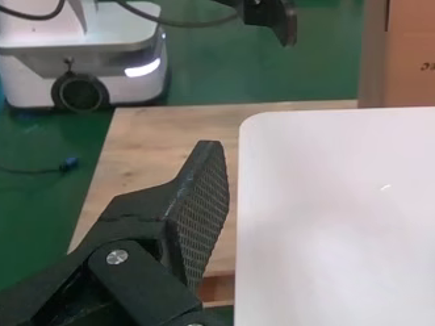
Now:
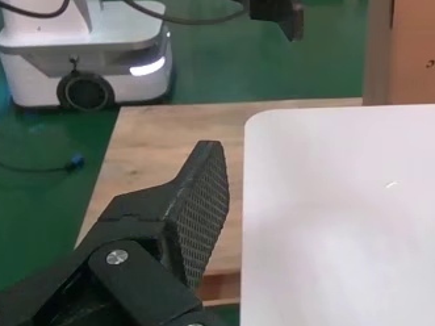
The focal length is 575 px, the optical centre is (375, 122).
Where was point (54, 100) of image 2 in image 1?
[48, 101]
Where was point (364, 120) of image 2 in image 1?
[360, 122]
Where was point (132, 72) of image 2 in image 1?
[126, 74]
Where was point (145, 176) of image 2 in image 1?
[139, 178]
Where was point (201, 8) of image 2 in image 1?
[197, 10]
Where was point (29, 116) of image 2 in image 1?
[23, 117]
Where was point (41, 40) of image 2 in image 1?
[35, 41]
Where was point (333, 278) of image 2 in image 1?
[327, 280]
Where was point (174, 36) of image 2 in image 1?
[169, 37]
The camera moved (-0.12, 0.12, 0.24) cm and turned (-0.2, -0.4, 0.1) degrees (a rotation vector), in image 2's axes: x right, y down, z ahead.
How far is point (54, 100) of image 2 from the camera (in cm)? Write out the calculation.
In image 1: (48, 101)
Lens distortion: small
Without the rotation = (48, 101) rotated by (0.2, 0.4, -0.1) degrees = (53, 100)
Shift in x = 53 - 54 = -1 px, too small to triangulate
Estimated depth ~ 210.7 cm
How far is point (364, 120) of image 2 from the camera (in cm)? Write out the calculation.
In image 1: (360, 122)
Lens distortion: small
Without the rotation = (360, 122) rotated by (0.2, 0.4, -0.1) degrees = (364, 120)
Shift in x = 364 - 364 = 0 px, too small to triangulate
Estimated depth ~ 85.5 cm
